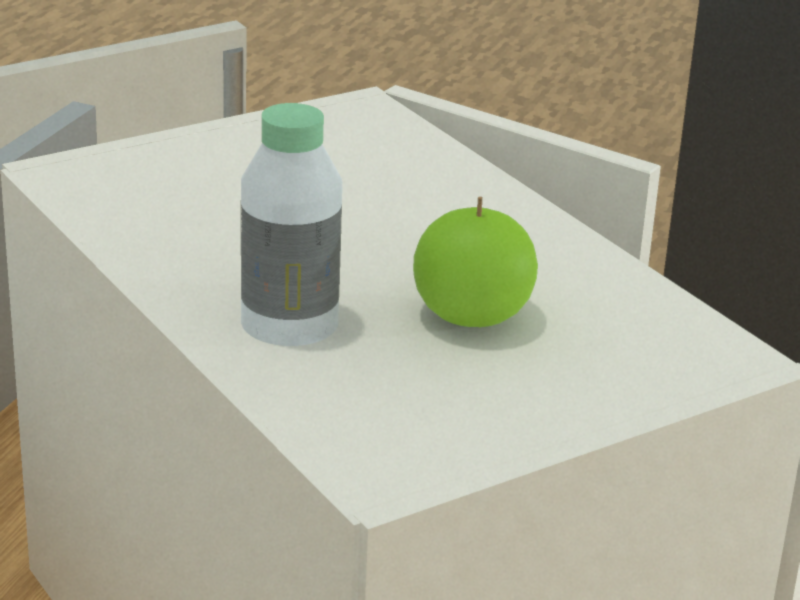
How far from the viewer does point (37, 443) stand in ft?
3.69

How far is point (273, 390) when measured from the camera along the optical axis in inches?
33.98

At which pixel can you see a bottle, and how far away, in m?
(291, 231), 0.868 m

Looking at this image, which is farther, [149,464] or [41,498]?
[41,498]

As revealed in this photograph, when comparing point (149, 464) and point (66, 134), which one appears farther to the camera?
point (66, 134)

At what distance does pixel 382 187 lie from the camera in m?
1.06

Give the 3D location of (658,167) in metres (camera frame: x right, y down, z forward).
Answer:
(0.159, -0.081, 1.105)

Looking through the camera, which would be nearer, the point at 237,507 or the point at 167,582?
the point at 237,507

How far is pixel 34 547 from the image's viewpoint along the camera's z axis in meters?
1.18

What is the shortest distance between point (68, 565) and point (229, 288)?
10.93 inches

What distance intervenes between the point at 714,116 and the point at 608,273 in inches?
76.99

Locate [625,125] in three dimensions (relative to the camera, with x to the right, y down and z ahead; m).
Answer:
(0.523, -0.405, 4.180)

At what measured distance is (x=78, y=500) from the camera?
1083 millimetres

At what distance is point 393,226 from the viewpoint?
1.02m

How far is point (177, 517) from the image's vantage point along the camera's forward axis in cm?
94.9

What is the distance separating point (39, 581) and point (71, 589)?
0.06 m

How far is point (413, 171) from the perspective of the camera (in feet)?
3.55

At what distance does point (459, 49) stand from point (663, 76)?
51.7 cm
